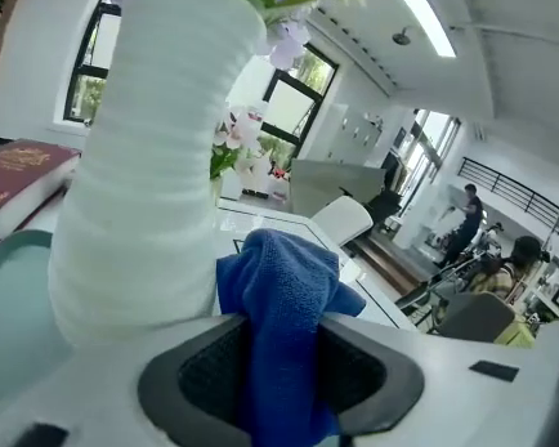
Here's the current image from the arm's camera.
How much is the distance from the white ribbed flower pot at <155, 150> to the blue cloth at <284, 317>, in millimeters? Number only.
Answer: 86
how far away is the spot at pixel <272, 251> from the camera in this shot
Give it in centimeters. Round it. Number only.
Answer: 10
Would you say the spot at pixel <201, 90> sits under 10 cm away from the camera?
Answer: yes
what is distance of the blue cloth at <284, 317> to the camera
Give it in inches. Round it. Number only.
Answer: 3
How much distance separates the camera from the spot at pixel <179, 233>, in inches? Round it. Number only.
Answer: 3
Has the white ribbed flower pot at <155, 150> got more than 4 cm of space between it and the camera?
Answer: yes
